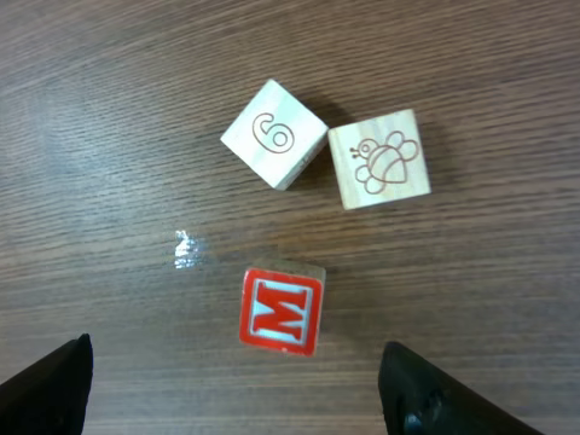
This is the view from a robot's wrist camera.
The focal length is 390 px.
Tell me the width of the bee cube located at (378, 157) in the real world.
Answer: approximately 3.0 cm
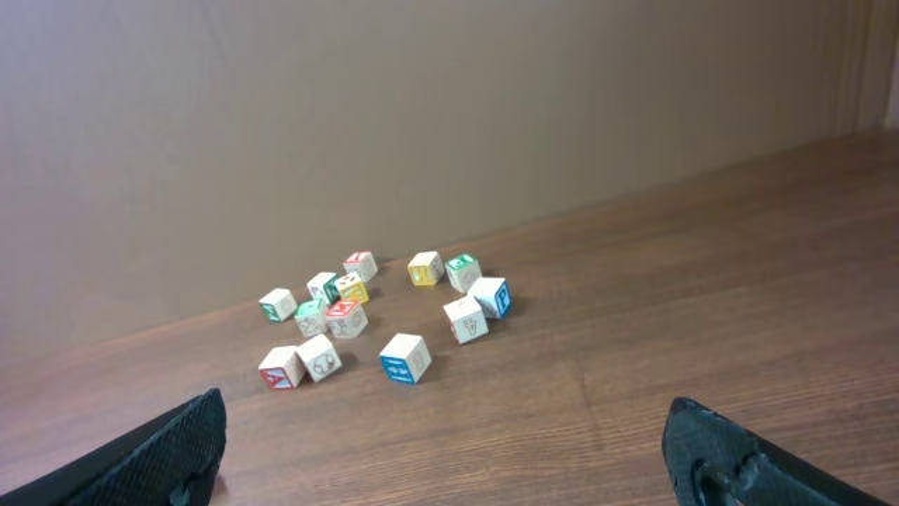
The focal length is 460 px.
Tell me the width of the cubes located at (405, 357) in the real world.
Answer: approximately 3.9 cm
